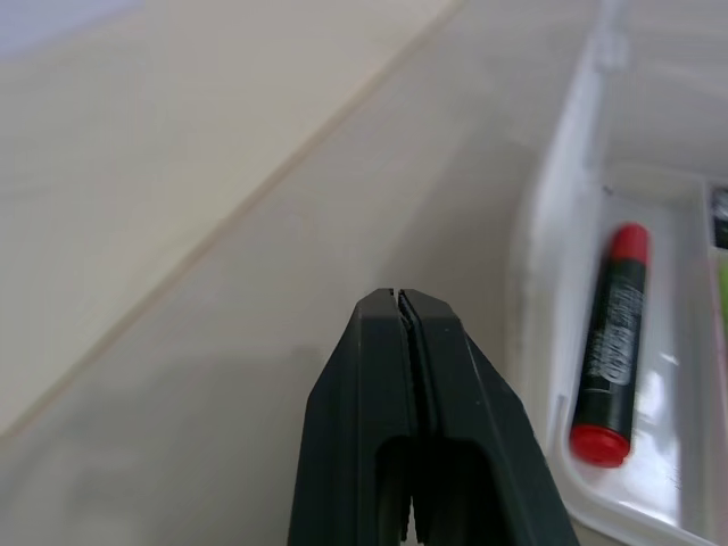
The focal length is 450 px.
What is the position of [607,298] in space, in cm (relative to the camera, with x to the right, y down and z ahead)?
(9.1, 0.9, 16.5)

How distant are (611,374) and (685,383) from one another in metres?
0.04

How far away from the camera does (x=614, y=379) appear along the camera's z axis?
0.14 m

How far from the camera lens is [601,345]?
0.15m

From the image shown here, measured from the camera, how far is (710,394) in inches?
5.98

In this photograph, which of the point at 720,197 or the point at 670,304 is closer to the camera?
the point at 670,304

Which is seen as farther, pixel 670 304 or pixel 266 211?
pixel 266 211

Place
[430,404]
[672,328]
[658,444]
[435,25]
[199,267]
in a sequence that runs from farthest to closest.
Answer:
[435,25]
[199,267]
[672,328]
[658,444]
[430,404]

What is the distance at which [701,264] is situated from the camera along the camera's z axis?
0.19 m

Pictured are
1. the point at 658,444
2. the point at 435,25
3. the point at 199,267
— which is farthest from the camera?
the point at 435,25

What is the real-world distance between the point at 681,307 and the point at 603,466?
0.278 ft

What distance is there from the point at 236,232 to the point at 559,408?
16.6 centimetres

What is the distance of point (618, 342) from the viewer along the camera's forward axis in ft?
0.50

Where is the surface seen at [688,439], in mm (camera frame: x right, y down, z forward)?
(107, 55, 145)

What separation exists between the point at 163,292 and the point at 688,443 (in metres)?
0.21

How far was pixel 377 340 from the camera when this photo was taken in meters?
0.07

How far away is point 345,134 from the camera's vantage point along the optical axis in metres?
0.28

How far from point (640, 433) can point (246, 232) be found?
0.19 m

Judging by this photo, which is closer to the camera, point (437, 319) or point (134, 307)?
point (437, 319)

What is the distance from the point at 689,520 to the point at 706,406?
0.04 meters

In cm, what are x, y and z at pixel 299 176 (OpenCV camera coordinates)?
(-3.6, -5.5, 25.5)

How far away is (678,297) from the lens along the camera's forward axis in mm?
183

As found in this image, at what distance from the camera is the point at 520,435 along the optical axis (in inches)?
2.36
